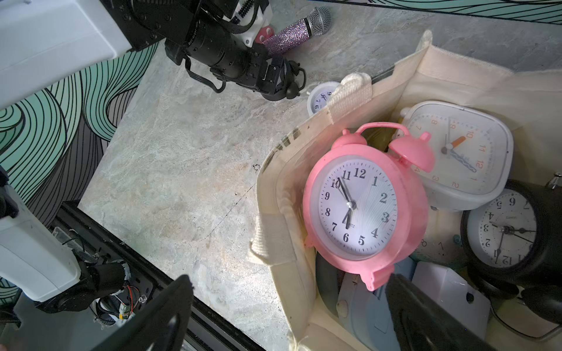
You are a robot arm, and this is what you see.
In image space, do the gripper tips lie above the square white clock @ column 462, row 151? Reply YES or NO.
NO
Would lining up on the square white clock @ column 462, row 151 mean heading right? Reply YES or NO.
YES
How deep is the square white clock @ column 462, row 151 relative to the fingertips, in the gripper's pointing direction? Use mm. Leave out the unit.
114
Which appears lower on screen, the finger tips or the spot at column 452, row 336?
the spot at column 452, row 336
